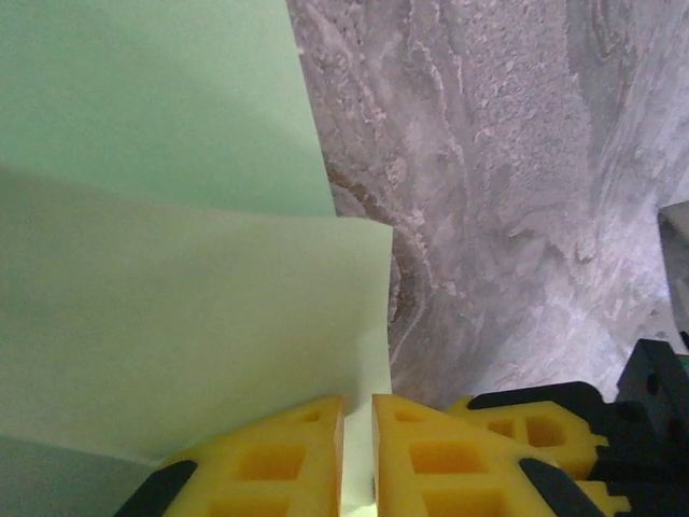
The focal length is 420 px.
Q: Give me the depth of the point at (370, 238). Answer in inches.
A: 3.4 in.
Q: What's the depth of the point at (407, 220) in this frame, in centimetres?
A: 10.0 cm.
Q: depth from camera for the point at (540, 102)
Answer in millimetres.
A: 129 mm.
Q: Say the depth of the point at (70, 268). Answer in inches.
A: 2.0 in.
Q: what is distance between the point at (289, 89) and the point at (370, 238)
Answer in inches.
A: 1.3 in.
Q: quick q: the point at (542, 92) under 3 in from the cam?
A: No.
